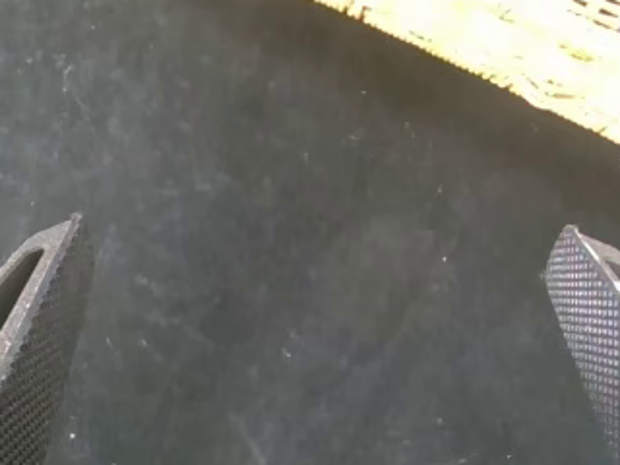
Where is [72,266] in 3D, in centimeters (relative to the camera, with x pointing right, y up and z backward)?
(-4.6, -0.7, -11.8)

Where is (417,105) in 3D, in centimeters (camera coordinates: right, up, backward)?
(4.5, 5.4, -27.6)

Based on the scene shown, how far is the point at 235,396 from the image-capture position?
0.271m

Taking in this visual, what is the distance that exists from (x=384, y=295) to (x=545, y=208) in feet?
0.244

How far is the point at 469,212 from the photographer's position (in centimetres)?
26.8

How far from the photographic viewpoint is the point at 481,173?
270mm

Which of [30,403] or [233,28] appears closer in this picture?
[30,403]

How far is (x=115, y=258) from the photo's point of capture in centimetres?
28.5

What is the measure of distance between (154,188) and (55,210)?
0.164 ft

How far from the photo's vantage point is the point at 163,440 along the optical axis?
0.893 feet

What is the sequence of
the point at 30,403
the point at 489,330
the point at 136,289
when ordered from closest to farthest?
the point at 30,403
the point at 489,330
the point at 136,289

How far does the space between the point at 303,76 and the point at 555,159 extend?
112 millimetres

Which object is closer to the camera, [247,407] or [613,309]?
[613,309]

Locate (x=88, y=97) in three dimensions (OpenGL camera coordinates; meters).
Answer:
(-0.105, 0.063, -0.296)

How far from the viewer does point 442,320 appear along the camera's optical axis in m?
0.264

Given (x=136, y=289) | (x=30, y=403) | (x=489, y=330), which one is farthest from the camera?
(x=136, y=289)

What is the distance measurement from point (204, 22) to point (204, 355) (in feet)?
0.499

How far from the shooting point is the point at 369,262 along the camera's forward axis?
27.1 centimetres

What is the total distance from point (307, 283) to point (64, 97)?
0.146 m

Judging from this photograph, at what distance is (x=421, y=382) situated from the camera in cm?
26.2

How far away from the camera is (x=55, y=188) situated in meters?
0.292

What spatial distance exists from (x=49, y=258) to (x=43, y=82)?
22.0cm

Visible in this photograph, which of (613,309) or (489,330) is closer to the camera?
(613,309)
